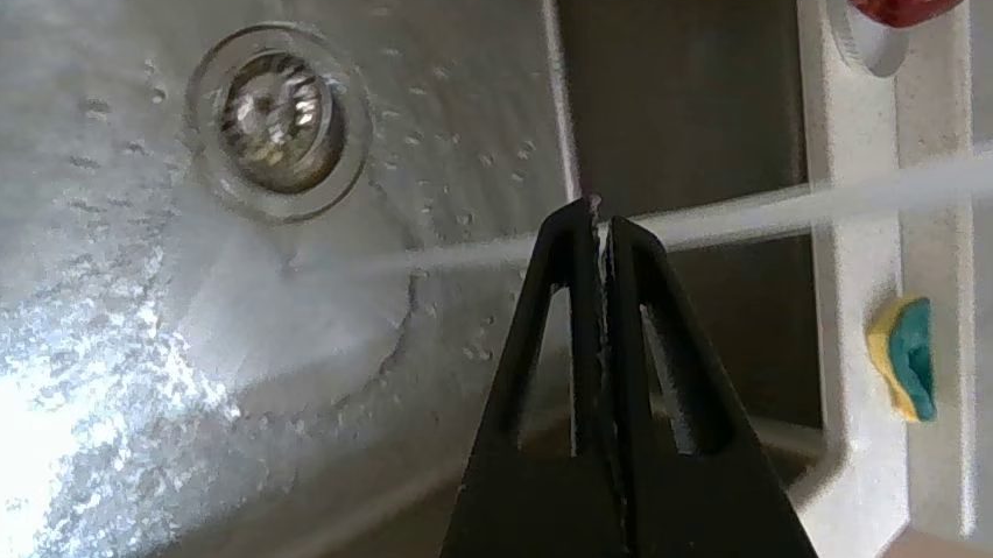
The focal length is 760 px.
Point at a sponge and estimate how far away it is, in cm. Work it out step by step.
Position in the image: (909, 359)
Opposite edges: (898, 300), (904, 419)
Size in pixels = sqrt((904 - 898)^2 + (419 - 300)^2) = 119 px
Physical size: about 9.2 cm
Distance = focal length * physical size / size in pixels = 760 * 9.2 / 119 = 58.8 cm
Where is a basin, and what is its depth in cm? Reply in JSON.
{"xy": [5, 183], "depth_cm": 35.5}
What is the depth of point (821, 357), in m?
0.52
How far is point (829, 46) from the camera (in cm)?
47.5
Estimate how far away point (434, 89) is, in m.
0.53
